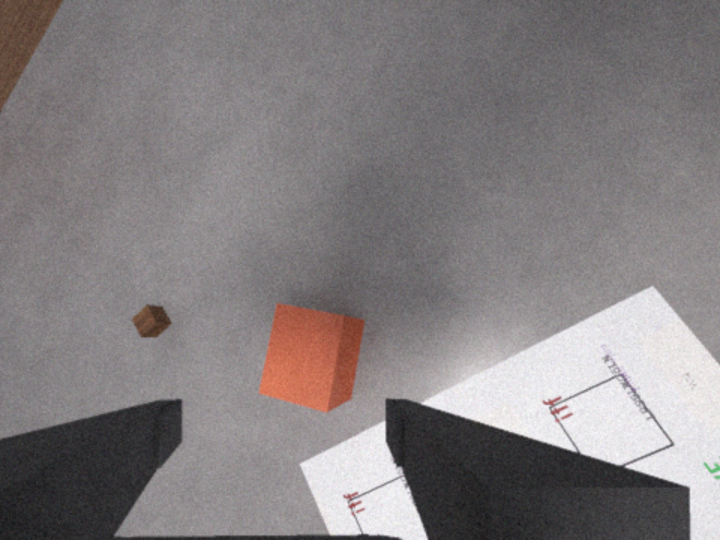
the block @ 311,357 range from camera	0.267 meters.
the spot at pixel 360,389 range from camera	0.319 meters.
the spot at pixel 336,270 range from camera	0.341 meters.
the cube @ 152,321 range from camera	0.353 meters.
the spot at pixel 228,449 range from camera	0.336 meters.
the spot at pixel 132,258 range from camera	0.400 meters.
true distance the block @ 311,357 to the cube @ 152,321	0.189 meters.
